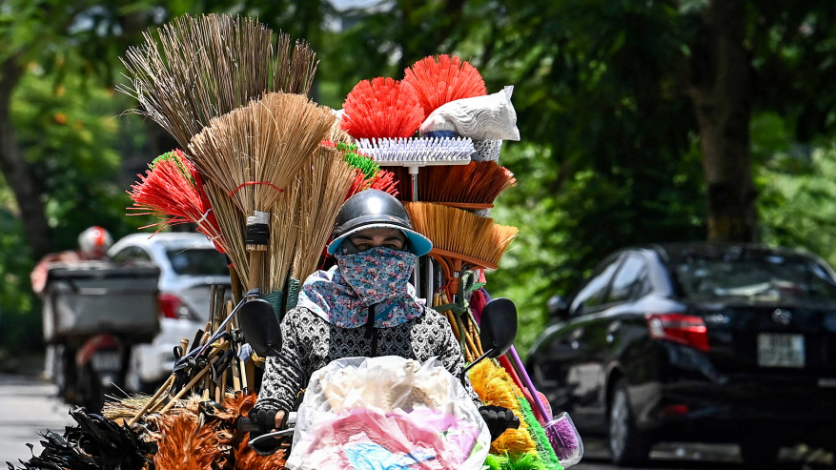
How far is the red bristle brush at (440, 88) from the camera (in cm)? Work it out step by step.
Edge pixels: (413, 91), (476, 68)
Actual size across the view ≈ 20.7 cm
Size in the image = √((476 − 413)² + (91 − 68)²) = 67 px
Focal length ≈ 4540 px
Depth = focal length × actual size ÷ size in the image = 4540 × 20.7 ÷ 67 = 1402.7 cm
